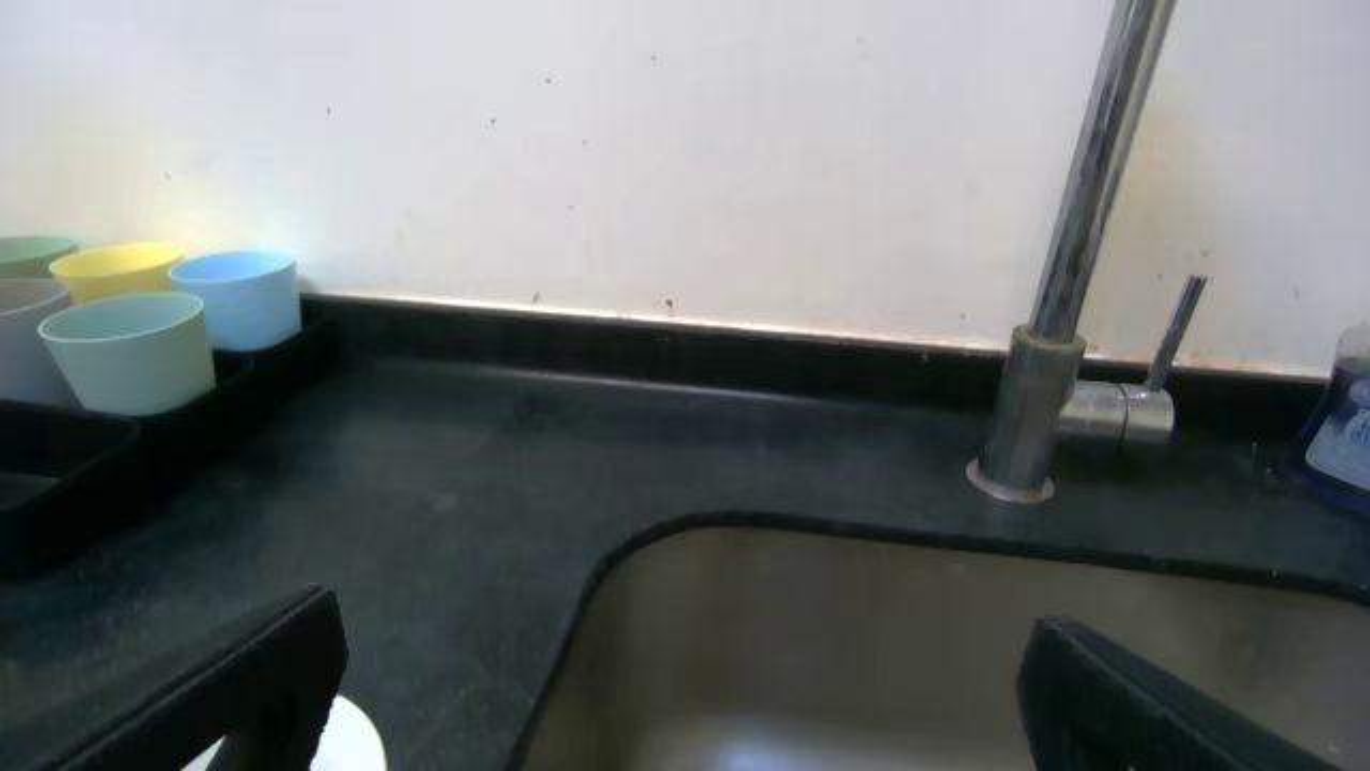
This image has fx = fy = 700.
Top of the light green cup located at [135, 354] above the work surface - 84 mm.
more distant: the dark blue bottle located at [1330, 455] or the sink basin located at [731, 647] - The dark blue bottle.
